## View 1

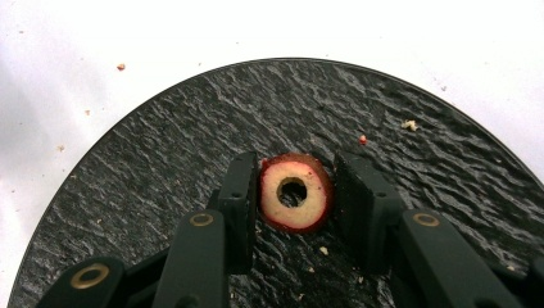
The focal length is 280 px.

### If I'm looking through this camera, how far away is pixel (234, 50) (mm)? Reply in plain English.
153 millimetres, roughly.

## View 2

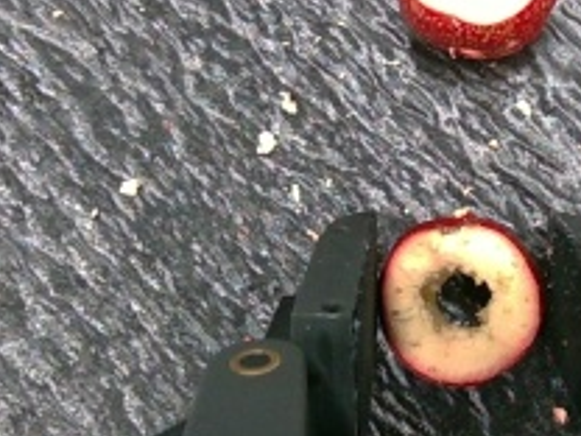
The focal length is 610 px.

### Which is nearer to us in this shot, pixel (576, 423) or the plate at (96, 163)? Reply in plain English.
Pixel (576, 423).

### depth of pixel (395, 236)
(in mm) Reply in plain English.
That's 119 millimetres.

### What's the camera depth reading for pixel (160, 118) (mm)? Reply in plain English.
I'd say 133 millimetres.

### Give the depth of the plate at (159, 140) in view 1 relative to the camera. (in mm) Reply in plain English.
125 millimetres or so.

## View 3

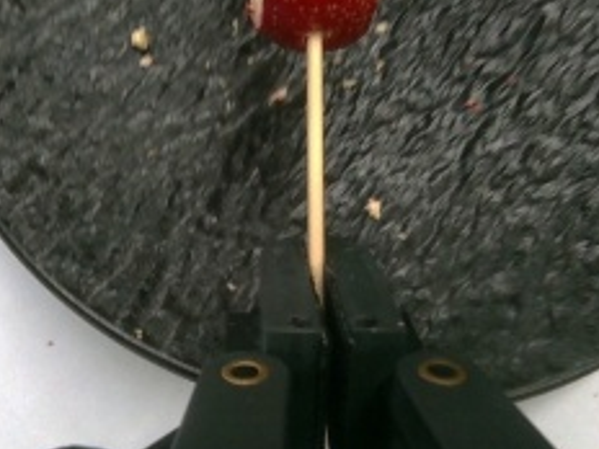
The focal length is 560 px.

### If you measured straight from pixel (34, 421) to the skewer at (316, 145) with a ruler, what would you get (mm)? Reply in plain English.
Straight line: 90 millimetres.

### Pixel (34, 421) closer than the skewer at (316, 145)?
no

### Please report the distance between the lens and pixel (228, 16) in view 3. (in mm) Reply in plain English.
Somewhere near 146 millimetres.

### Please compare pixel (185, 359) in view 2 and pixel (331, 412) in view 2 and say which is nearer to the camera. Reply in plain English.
Pixel (331, 412) in view 2.

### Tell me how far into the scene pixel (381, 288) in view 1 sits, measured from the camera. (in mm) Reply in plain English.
The camera is 105 millimetres from pixel (381, 288) in view 1.

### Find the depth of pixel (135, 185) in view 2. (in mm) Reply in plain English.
It's 132 millimetres away.

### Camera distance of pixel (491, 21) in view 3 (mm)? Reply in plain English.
I'd estimate 154 millimetres.

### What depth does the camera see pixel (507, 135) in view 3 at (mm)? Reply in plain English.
It's about 144 millimetres away.

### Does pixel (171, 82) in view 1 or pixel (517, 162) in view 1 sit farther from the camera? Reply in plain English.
Farther: pixel (171, 82) in view 1

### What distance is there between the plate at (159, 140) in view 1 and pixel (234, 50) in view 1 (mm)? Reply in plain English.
They're about 65 millimetres apart.

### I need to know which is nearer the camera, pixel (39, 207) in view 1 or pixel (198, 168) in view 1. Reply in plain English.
Looks like pixel (198, 168) in view 1.

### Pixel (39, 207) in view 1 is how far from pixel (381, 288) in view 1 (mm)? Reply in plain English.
Around 170 millimetres.

